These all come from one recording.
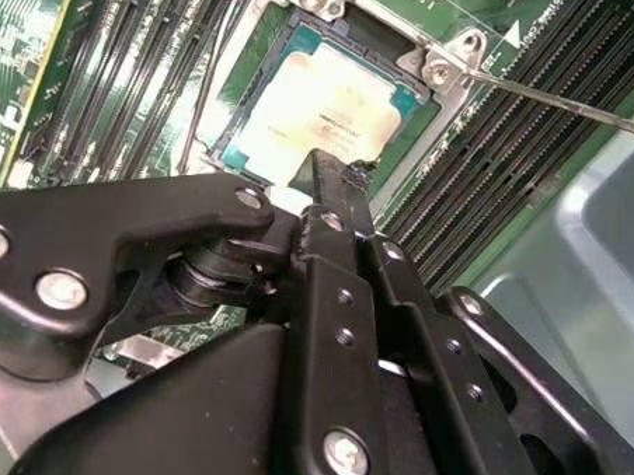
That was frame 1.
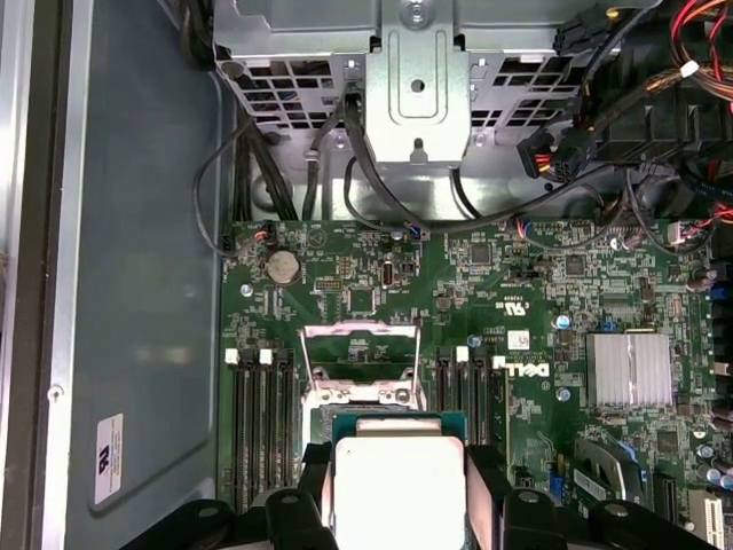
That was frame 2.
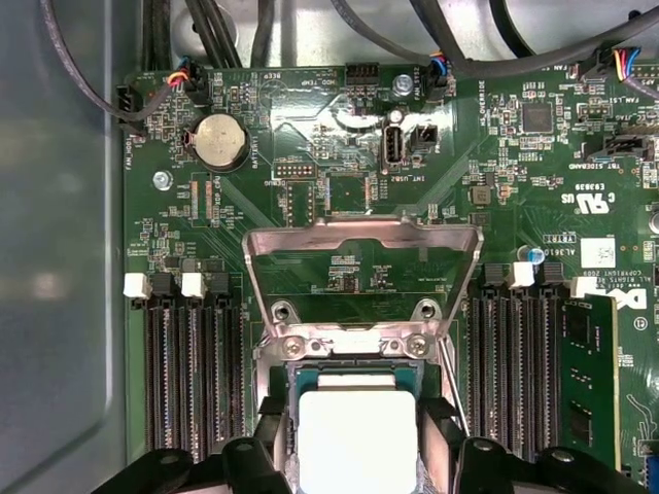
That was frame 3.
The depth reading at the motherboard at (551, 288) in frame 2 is 28 centimetres.
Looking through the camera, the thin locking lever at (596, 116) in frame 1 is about 13 centimetres away.
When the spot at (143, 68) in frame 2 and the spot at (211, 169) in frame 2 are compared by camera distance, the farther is the spot at (211, 169) in frame 2.
